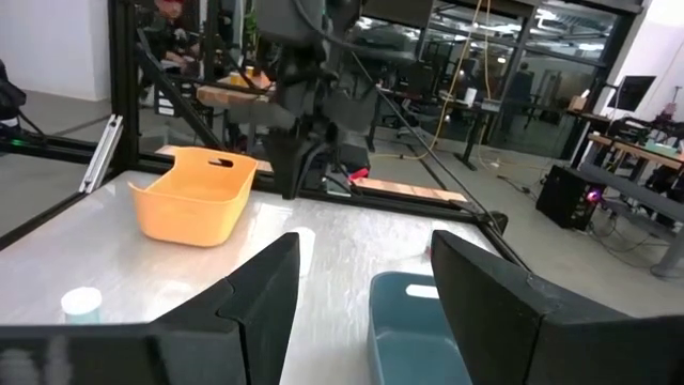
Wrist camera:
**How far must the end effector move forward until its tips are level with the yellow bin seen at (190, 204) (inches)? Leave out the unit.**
12.3

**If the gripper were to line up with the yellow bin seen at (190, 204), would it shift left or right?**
left

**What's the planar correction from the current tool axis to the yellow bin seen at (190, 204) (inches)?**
left by 7.9, down by 4.6

